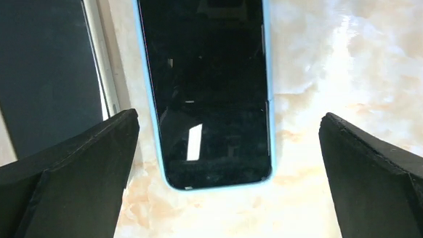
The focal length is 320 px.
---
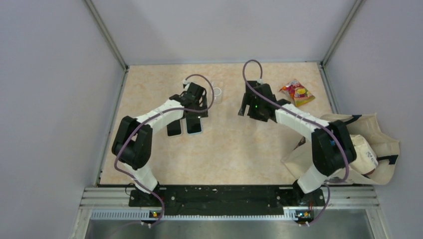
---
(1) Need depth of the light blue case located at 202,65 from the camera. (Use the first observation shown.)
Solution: 0.185 meters
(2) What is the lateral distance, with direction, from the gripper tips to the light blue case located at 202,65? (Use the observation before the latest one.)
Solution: left 0.013 meters
